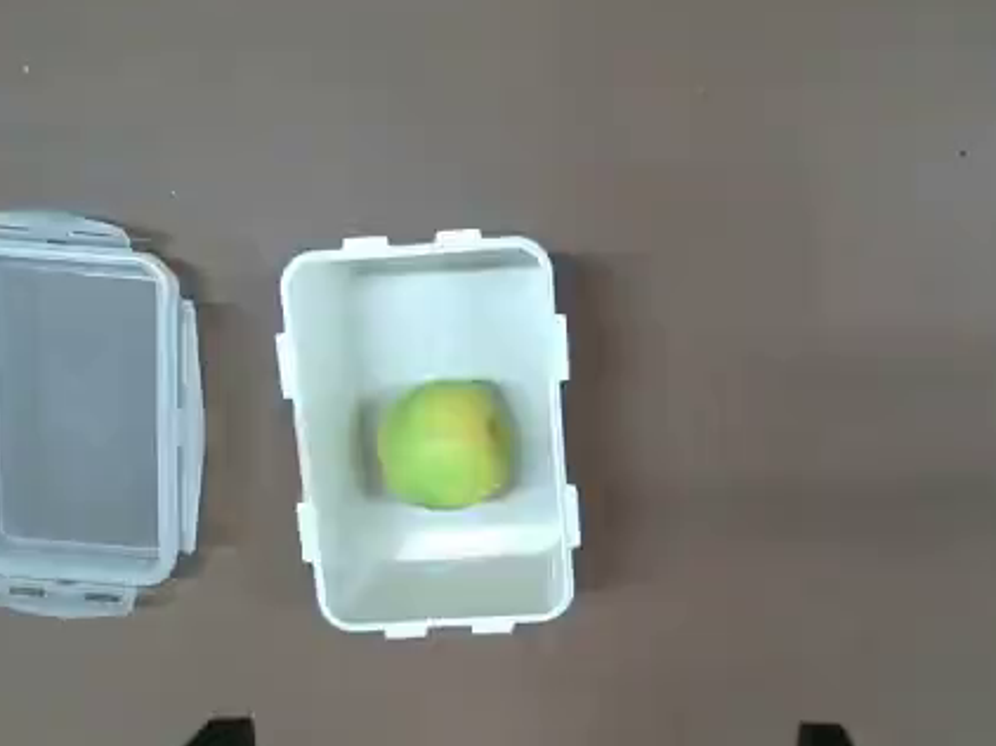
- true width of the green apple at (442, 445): 8.5 cm.
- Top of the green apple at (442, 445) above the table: 6.1 cm.
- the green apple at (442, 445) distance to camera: 55.8 cm.
